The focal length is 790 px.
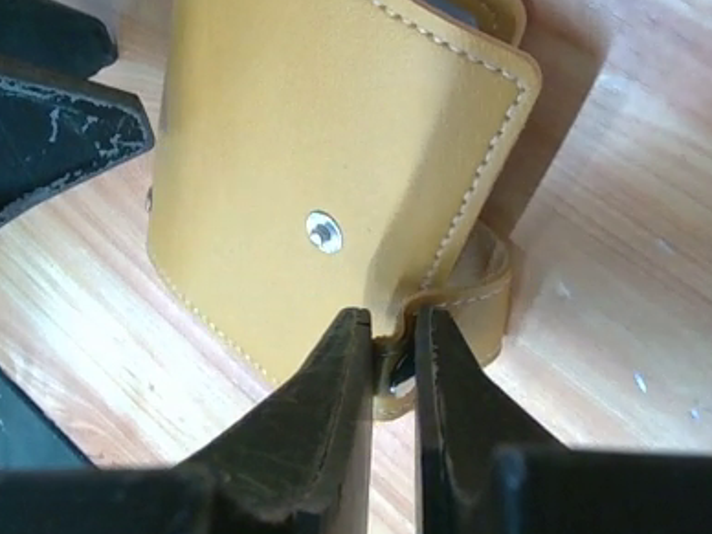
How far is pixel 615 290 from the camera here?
0.140 m

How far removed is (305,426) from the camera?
0.088 metres

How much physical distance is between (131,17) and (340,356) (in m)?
0.120

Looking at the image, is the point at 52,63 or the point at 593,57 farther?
the point at 52,63

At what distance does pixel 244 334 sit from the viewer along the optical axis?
0.184 meters

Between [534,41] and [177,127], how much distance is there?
8.0 cm

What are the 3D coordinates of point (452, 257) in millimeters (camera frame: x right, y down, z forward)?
(17, -2, 141)

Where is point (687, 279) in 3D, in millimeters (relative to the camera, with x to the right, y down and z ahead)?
(56, 2, 130)

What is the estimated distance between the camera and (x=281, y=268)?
0.548 feet

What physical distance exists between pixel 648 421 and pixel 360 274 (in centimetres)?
6.2

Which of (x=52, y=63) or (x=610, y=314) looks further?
(x=52, y=63)

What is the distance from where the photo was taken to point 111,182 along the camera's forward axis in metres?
0.230

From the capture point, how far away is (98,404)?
30.3cm

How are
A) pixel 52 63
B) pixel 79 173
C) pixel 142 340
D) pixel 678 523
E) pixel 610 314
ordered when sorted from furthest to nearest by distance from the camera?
pixel 142 340, pixel 52 63, pixel 79 173, pixel 610 314, pixel 678 523

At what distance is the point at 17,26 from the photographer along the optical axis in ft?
0.609

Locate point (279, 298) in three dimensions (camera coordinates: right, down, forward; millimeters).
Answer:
(-16, 7, 171)

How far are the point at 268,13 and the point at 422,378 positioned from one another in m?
0.073

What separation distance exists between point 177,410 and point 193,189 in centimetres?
11.5

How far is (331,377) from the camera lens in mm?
105

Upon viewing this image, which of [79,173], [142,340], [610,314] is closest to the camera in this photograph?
[610,314]

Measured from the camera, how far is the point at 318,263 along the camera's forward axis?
0.159 metres

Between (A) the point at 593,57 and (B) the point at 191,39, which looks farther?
(B) the point at 191,39

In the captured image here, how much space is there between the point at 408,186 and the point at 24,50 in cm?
11.0
